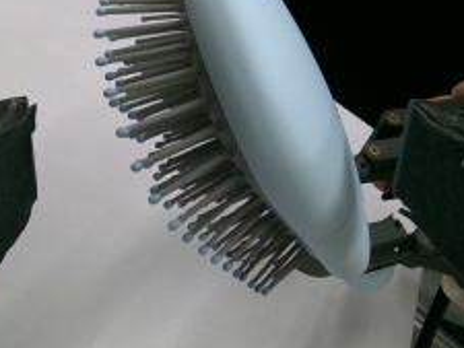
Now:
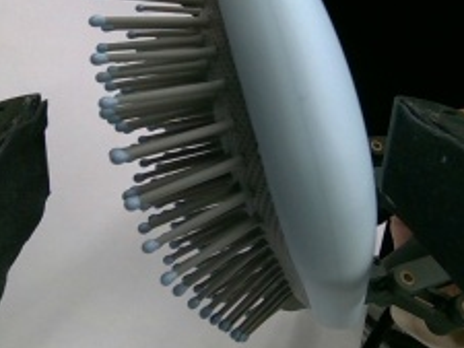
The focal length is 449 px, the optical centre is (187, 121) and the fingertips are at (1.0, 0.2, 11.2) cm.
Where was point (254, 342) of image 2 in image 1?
[303, 318]
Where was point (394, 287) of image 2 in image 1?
[418, 247]
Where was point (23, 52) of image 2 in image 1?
[66, 63]
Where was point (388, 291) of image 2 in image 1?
[412, 251]
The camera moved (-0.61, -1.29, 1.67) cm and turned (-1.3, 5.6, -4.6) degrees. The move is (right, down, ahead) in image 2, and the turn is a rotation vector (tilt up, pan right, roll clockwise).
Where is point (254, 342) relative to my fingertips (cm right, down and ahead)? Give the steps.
Match in image 1: (303, 318)
Lens distortion: small
Corrected for the turn = (303, 318) rotated by (1.3, -5.6, 4.6) degrees = (241, 309)
Parallax in y = 309 - 342 = -33 px
Pixels from centre = 309 - 121 = 188 px
Depth = (focal length * move down - pixels from centre * move ahead) / parallax = (449 * (-1.29) - 188 * 1.67) / (-33) = (-579.21 - 313.96) / (-33) = -893.17 / (-33) = 27.1 cm
Right of the camera ~ 4.1 cm
Down from the camera ~ 13.5 cm
Offset = (right, down, depth) - fingertips = (4.1, 13.5, 27.1) - (1.0, 0.2, 11.2) = (3.1, 13.3, 15.9) cm
Between the fingers? no
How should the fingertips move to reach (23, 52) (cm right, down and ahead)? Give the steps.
Match in image 1: (66, 63)
Lens distortion: small
Corrected for the turn = (66, 63) rotated by (1.3, -5.6, 4.6) degrees = (23, 39)
Parallax in y = 39 - 52 = -13 px
Pixels from centre = 39 - 121 = -82 px
Depth = (focal length * move down - pixels from centre * move ahead) / parallax = (449 * (-1.29) - (-82) * 1.67) / (-13) = (-579.21 - (-136.94)) / (-13) = -442.27 / (-13) = 34.0 cm
Right of the camera = (x - centre x) * depth / focal length = (23 - 187) * 34.0 / 449 = -12.4 cm
Down from the camera = (y - centre y) * depth / focal length = (52 - 121) * 34.0 / 449 = -5.2 cm
Offset = (right, down, depth) - fingertips = (-12.4, -5.2, 34.0) - (1.0, 0.2, 11.2) = (-13.4, -5.4, 22.8) cm
Between the fingers? no
